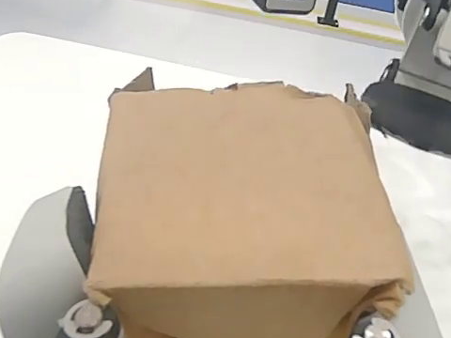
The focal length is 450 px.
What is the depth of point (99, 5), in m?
2.53
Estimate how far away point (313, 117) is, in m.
0.13
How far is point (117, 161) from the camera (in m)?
0.12
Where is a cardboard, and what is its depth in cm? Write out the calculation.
Pixel: (246, 232)
Edges: (92, 257), (410, 275)
Apparent span = √((410 − 92)² + (275 − 257)²) = 319 px
Physical span ≈ 7.0 cm
Distance = focal length × physical span ÷ apparent span = 450 × 7.0 ÷ 319 = 9.9 cm
